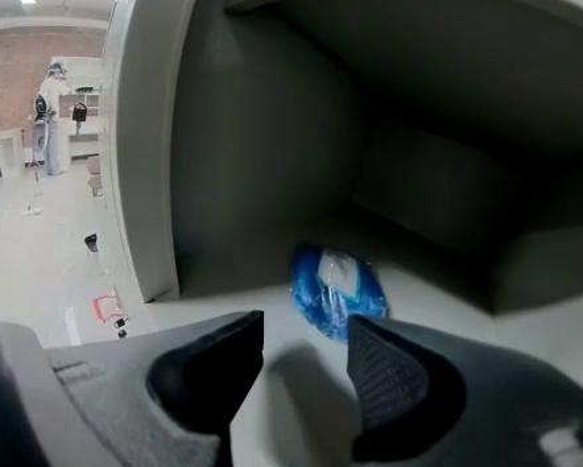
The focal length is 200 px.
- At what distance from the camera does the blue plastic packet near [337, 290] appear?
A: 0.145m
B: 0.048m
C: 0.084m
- A
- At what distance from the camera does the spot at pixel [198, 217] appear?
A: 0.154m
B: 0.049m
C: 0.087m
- A
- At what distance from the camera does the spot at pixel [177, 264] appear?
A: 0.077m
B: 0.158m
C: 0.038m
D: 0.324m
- B
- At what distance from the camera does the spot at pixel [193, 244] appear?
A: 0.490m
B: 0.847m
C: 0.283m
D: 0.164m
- D
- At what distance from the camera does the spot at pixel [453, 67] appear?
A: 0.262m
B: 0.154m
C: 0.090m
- C
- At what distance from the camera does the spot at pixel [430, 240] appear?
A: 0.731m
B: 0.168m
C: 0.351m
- C
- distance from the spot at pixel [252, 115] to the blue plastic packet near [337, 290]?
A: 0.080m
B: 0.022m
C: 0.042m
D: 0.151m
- D
